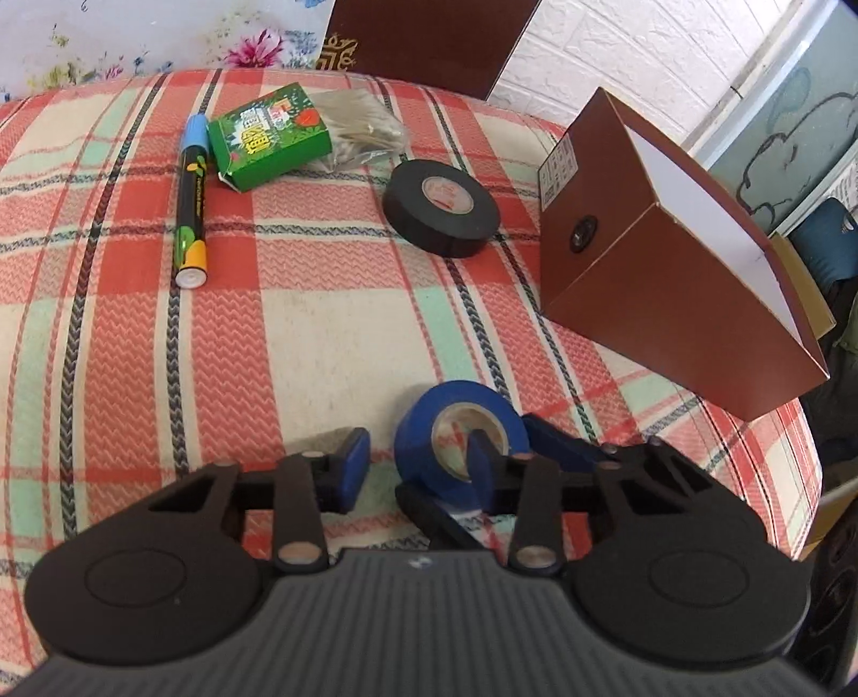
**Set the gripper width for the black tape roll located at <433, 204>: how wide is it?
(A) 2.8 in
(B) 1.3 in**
A

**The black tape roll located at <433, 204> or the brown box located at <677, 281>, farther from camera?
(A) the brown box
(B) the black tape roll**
B

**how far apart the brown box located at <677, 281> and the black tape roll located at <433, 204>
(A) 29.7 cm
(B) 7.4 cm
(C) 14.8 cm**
C

